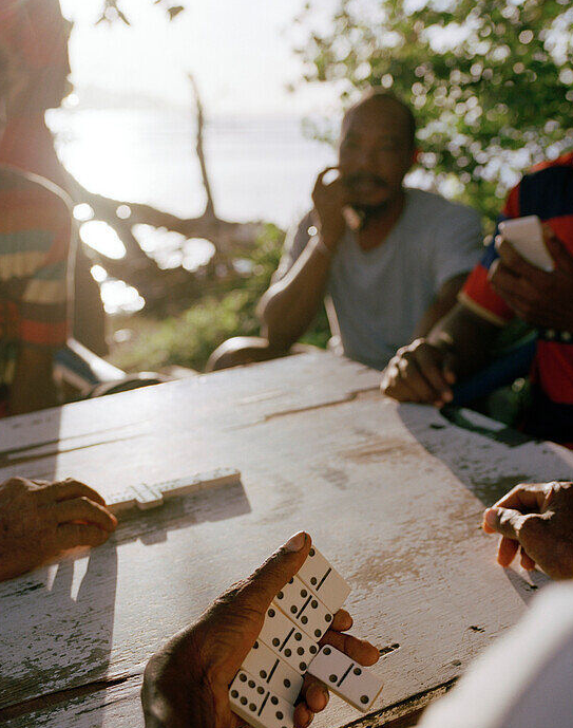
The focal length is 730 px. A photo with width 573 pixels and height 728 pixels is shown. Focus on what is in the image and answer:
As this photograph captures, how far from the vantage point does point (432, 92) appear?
13.5ft

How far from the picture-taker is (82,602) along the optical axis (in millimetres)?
1308

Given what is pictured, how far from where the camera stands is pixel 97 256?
6.35 m

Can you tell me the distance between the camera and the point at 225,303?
643 cm

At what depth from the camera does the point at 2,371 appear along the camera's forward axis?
260 centimetres

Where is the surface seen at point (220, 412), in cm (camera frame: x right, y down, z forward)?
(-19, 14, 217)

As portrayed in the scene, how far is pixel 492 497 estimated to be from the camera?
1593mm

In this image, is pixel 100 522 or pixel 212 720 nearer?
pixel 212 720

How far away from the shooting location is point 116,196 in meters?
6.23

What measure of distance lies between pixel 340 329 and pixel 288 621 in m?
2.45

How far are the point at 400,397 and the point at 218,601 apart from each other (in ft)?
3.85

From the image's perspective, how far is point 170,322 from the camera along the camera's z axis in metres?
6.74

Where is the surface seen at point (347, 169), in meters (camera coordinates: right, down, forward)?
(0.28, -0.89, 3.26)

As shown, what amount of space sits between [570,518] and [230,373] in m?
1.42

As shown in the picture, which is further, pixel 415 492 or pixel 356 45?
pixel 356 45

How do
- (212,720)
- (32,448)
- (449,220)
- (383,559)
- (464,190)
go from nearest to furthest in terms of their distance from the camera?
(212,720) → (383,559) → (32,448) → (449,220) → (464,190)

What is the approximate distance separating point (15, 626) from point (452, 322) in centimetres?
181

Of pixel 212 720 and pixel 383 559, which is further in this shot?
pixel 383 559

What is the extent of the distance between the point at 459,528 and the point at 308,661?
0.51 metres

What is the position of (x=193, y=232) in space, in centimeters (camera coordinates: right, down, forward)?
(-88, -125, 685)

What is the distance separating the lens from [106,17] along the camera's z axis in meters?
3.45

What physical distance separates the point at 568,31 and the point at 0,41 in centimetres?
313

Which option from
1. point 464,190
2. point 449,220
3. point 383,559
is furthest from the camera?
point 464,190
